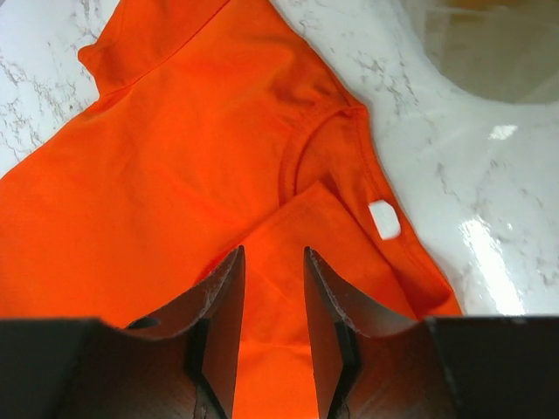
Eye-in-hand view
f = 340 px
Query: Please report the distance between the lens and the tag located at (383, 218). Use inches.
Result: Around 9.6 inches.
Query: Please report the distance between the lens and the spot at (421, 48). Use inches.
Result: Around 9.1 inches.
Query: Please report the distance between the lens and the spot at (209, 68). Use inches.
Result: Around 11.4 inches.
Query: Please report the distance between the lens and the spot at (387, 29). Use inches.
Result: Around 9.4 inches.
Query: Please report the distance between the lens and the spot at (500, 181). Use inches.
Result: Around 8.5 inches.
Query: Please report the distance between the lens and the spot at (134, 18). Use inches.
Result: Around 12.6 inches.
